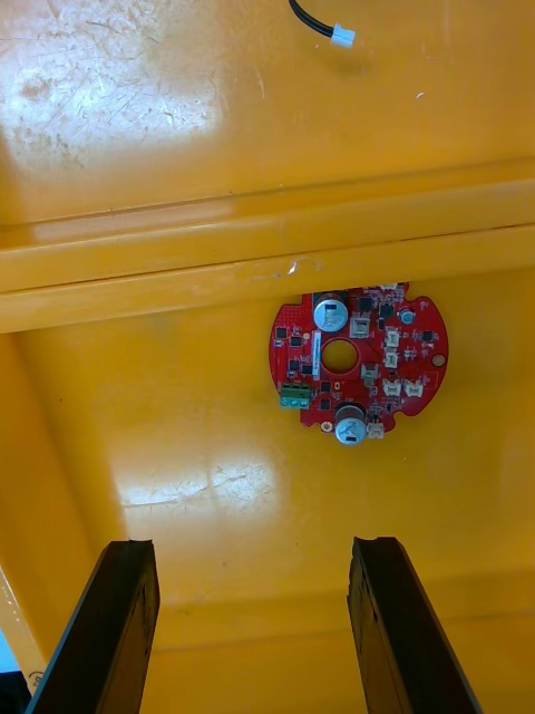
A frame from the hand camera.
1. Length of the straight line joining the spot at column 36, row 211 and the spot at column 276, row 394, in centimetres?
About 15.5 centimetres.
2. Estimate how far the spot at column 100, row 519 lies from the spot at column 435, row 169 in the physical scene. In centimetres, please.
About 27.9 centimetres.
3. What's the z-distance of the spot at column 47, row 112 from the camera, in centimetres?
About 19.7 centimetres.
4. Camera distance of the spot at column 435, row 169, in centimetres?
About 20.5 centimetres.
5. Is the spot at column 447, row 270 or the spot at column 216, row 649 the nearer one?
The spot at column 447, row 270.
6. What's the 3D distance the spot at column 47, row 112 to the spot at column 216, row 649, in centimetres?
About 35.7 centimetres.
